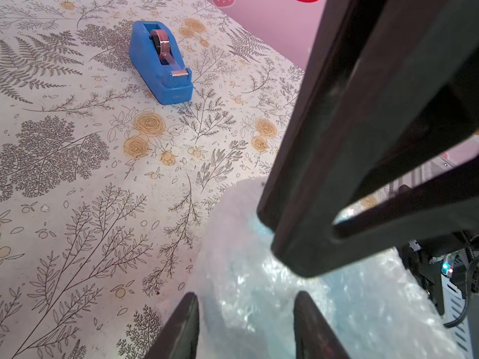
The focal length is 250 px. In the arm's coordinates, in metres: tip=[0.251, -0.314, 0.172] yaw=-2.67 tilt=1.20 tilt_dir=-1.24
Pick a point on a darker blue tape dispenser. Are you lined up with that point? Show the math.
Darker blue tape dispenser: pixel (156, 58)
Spot straight below the gripper: (246, 301)
Error right in the picture ≈ -0.093 m
Error up in the picture ≈ 0.281 m
Picture right, in the arm's axes = (cos(yaw), sin(yaw)) = (cos(-2.67), sin(-2.67)) = (-0.891, -0.454)
Picture up, in the arm's axes = (-sin(yaw), cos(yaw)) = (0.454, -0.891)
Move = error right * picture right + error up * picture up = -0.093 * (-0.891, -0.454) + 0.281 * (0.454, -0.891) = (0.210, -0.208) m
New position = tip + move = (0.251, -0.314) + (0.210, -0.208) = (0.461, -0.522) m
Distance to move = sqrt(0.210^2 + (-0.208)^2) = 0.296 m
Lined up (within 0.02 m)? 0.296 >= 0.02, so no
